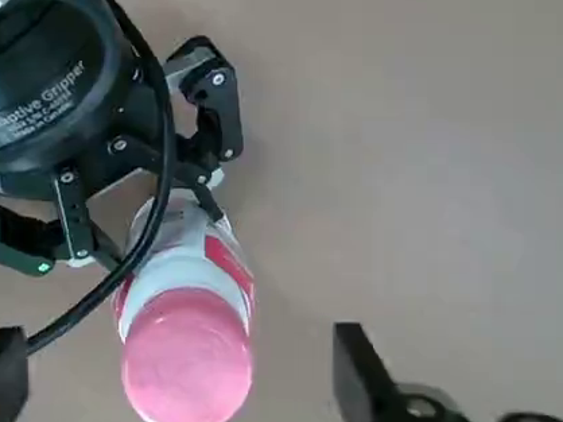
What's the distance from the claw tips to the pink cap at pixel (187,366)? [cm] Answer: 1.1 cm
